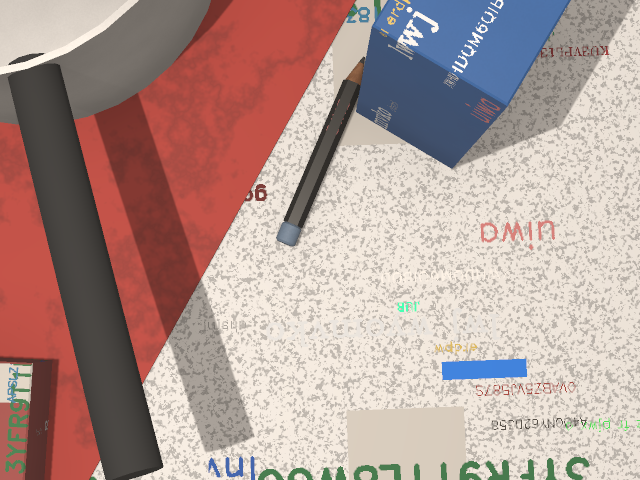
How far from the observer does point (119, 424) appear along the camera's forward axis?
387mm

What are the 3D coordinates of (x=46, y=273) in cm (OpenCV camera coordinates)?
(-13.8, 1.7, 53.3)

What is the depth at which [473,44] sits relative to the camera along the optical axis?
0.383m

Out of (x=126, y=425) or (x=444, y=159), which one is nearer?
(x=126, y=425)

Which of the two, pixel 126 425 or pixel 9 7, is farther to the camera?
pixel 9 7

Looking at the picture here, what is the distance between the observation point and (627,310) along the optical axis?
1.754 ft

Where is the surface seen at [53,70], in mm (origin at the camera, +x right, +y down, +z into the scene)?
(-108, -69, 429)

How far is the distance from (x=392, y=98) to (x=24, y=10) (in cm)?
20.3

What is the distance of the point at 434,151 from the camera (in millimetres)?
523

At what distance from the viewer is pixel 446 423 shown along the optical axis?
53.0 centimetres

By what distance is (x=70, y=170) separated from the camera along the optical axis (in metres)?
0.415

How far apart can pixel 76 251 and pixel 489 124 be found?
0.552 ft

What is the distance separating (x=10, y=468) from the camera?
48.8 centimetres

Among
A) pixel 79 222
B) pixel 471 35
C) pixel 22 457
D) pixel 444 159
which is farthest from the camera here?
pixel 444 159

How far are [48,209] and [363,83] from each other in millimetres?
151

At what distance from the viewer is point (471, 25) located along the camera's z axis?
383mm

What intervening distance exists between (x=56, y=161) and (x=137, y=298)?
0.133 m
